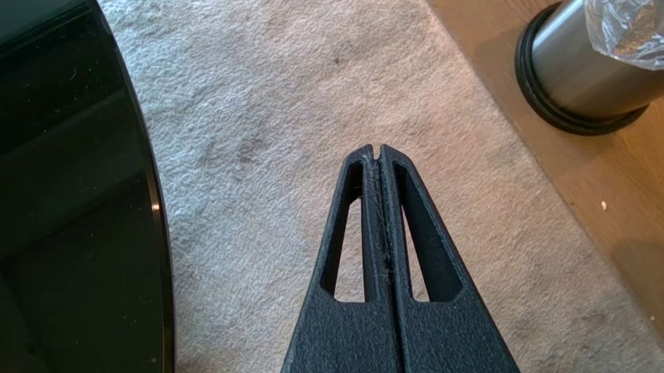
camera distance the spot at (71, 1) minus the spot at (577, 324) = -16.6 inches
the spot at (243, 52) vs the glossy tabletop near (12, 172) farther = the spot at (243, 52)
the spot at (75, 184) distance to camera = 9.5 inches
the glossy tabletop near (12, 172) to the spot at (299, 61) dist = 21.9 inches
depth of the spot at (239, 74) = 29.3 inches
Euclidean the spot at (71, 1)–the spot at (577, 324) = 29.1 inches
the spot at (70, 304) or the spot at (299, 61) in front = the spot at (70, 304)
